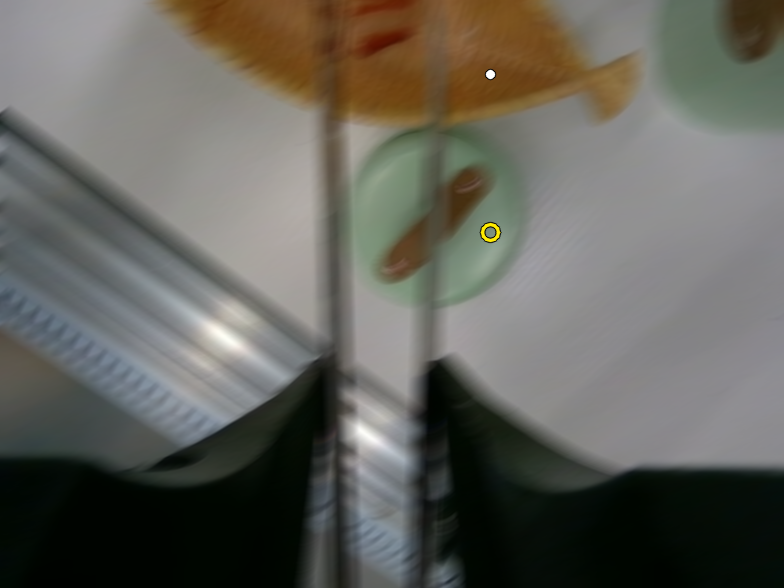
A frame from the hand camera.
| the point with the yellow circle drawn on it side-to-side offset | 6.2 centimeters to the right. |
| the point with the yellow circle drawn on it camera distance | 28.0 centimeters. |
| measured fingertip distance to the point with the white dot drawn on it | 18.0 centimeters. |
